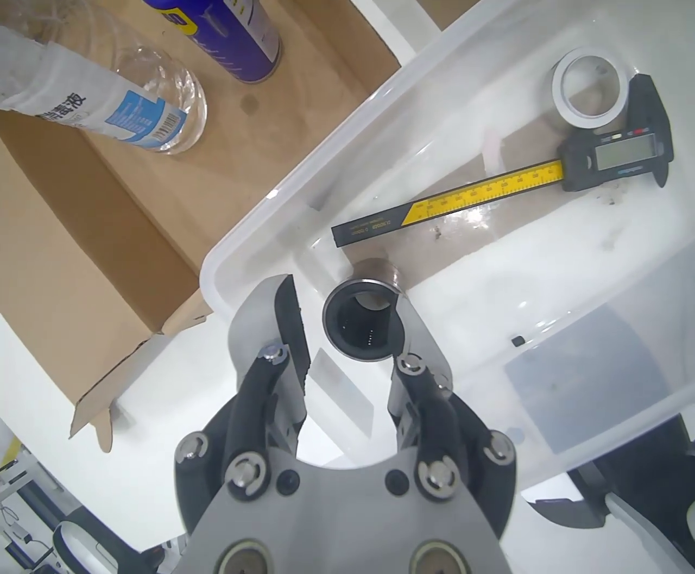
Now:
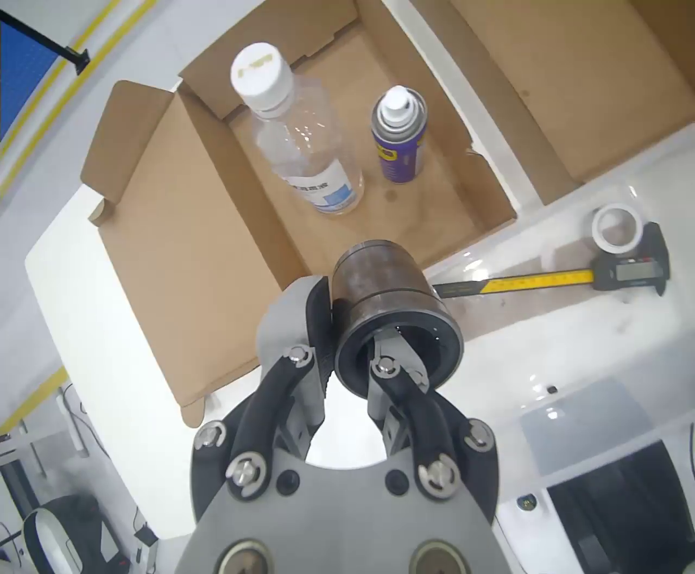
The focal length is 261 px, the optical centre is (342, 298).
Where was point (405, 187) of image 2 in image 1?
[266, 86]
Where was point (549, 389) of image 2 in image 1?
[514, 340]
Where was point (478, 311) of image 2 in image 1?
[406, 251]
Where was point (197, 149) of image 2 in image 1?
out of view
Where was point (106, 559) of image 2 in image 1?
[143, 554]
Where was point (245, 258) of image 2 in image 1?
[58, 246]
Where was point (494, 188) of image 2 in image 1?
[371, 38]
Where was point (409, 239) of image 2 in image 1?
[291, 167]
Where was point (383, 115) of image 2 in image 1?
out of view
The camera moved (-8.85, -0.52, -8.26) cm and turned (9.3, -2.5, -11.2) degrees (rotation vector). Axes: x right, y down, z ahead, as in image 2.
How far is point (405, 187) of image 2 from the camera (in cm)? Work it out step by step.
Match in image 1: (266, 86)
Lens distortion: too large to triangulate
Depth by eye ≈ 28.8 cm
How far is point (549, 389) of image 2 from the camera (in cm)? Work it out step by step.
Match in image 1: (514, 340)
Lens distortion: too large to triangulate
Depth by eye ≈ 27.0 cm
